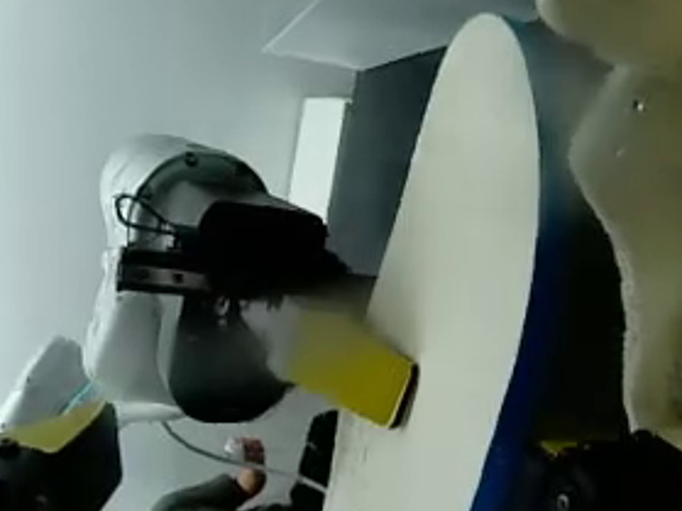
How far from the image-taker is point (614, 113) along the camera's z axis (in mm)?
156

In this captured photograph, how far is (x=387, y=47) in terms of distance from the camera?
505mm

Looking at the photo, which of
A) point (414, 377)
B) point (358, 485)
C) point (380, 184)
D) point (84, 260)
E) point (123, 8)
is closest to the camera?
point (414, 377)

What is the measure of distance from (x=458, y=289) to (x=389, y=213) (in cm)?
44.0

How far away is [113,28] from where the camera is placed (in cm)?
130.8

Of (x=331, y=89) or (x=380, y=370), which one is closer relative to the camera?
(x=380, y=370)

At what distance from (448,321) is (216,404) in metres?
0.16

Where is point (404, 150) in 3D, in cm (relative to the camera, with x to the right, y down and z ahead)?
(6.7, -11.0, 53.2)

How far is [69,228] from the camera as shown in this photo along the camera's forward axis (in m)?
1.45

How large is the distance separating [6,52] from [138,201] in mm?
1423

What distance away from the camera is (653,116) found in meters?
0.16

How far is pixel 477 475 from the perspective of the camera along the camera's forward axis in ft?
0.33

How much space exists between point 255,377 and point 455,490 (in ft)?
0.52

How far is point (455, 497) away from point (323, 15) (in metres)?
0.41

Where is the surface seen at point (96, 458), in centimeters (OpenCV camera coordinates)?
(-5.4, 4.6, 10.0)

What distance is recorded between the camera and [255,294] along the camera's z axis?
8.25 inches

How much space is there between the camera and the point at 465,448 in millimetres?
106

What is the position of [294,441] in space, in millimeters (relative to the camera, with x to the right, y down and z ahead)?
(-173, 723, 1907)

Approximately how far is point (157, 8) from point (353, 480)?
1.52 m

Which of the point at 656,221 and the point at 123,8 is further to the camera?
the point at 123,8

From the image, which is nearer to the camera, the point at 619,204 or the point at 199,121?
the point at 619,204

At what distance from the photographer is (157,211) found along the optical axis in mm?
273

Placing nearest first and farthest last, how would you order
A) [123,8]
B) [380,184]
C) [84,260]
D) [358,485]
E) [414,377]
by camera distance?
1. [414,377]
2. [358,485]
3. [380,184]
4. [123,8]
5. [84,260]
